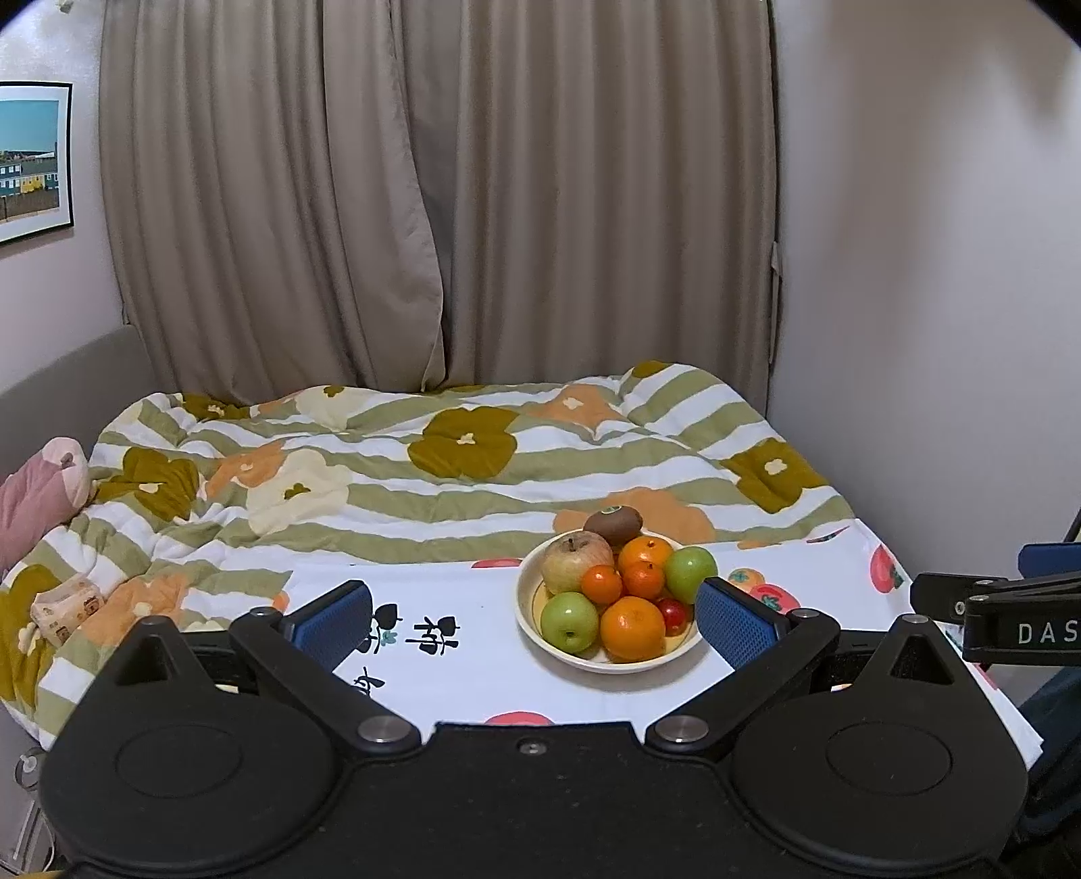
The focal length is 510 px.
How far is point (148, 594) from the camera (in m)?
0.746
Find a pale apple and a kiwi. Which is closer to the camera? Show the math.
Pale apple: pixel (576, 560), depth ≈ 46.7 cm
Kiwi: pixel (613, 525), depth ≈ 51.7 cm
Compare the depths: 46.7 < 51.7
Answer: pale apple
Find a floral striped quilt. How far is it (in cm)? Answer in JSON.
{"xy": [419, 467], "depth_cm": 110.7}
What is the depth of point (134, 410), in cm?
109.0
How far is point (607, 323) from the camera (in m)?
1.494
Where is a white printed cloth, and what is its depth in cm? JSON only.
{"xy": [473, 675], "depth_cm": 42.7}
